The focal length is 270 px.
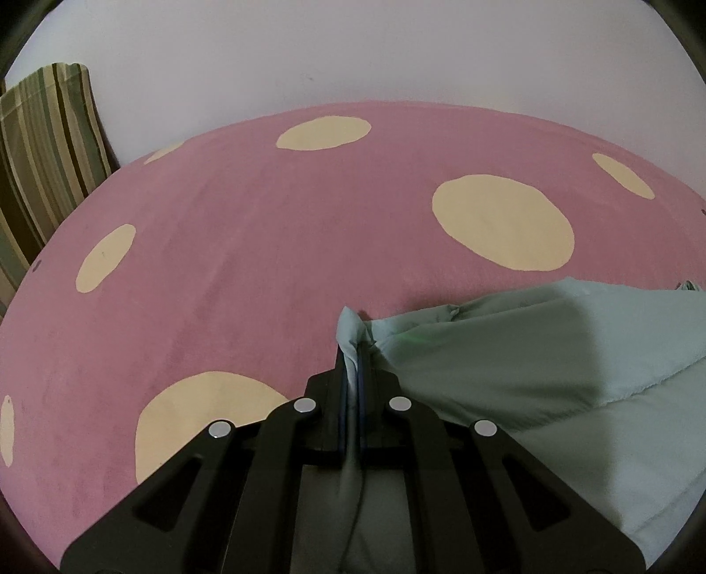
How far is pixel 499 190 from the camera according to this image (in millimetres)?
170

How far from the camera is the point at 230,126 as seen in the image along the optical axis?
371 millimetres

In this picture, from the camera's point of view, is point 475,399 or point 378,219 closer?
point 475,399

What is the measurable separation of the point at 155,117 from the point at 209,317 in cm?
57.9

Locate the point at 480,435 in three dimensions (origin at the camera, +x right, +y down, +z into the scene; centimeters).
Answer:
(3.7, 4.3, 6.3)

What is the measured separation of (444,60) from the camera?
276 millimetres

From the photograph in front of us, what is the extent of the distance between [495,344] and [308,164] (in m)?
0.200

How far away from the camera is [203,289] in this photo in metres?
0.142

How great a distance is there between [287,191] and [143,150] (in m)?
0.587

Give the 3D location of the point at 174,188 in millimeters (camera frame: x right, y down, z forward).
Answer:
(-202, -109, 246)

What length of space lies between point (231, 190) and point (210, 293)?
0.385ft

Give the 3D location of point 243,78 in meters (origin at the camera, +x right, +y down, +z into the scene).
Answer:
(-0.186, -0.350, 0.335)

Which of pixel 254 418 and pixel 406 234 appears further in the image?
pixel 406 234

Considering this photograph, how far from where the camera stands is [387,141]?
0.231 meters

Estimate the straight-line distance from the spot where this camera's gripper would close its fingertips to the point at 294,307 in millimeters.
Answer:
37

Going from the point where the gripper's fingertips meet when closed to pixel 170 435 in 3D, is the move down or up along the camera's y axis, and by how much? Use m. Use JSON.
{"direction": "down", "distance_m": 0.034}

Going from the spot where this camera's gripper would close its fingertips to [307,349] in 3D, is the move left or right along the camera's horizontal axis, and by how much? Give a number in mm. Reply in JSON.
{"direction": "left", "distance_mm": 19}

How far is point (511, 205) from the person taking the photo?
15.9 centimetres

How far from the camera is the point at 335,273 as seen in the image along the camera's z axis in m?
0.138

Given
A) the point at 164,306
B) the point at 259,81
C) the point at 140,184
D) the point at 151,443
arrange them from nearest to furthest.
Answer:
the point at 151,443 → the point at 164,306 → the point at 140,184 → the point at 259,81

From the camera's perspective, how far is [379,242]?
14.9 cm

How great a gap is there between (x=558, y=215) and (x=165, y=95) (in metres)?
0.657

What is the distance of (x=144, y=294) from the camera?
0.481 feet

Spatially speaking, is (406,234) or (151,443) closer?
(151,443)

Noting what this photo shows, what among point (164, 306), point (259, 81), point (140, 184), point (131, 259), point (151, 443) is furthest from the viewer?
point (259, 81)

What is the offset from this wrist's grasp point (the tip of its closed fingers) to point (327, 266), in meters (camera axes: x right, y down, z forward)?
(-0.013, -0.045, 0.012)

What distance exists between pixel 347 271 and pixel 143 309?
0.136 metres
